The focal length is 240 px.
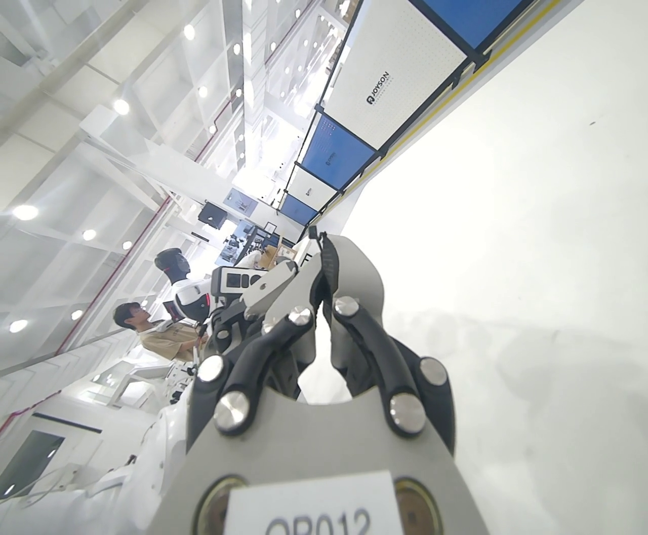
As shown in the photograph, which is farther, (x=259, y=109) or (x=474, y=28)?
(x=259, y=109)

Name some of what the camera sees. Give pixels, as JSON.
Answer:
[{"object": "zip tie", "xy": [312, 234]}]

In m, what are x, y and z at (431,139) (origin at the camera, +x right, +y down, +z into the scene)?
(0.205, -0.231, 0.455)

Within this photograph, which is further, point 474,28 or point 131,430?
point 131,430

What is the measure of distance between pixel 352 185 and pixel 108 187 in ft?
16.735

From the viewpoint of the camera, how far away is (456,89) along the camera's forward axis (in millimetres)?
1985

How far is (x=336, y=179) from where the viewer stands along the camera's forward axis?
395.8cm

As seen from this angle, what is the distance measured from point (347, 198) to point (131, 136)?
13.585 ft

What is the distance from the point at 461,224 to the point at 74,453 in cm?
669.2

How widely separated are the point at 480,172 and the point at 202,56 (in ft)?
21.370

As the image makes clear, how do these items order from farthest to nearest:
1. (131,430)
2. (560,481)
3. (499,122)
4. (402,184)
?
(131,430) > (402,184) > (499,122) > (560,481)

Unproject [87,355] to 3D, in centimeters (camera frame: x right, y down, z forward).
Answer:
(-526.0, 219.4, 485.1)

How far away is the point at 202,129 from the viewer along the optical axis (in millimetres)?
5484

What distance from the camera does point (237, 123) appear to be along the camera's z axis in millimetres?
5894

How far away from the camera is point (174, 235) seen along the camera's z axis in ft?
19.630

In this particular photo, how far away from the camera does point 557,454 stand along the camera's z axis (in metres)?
0.116

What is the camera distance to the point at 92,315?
16.168 feet

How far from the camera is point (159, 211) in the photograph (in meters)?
5.659
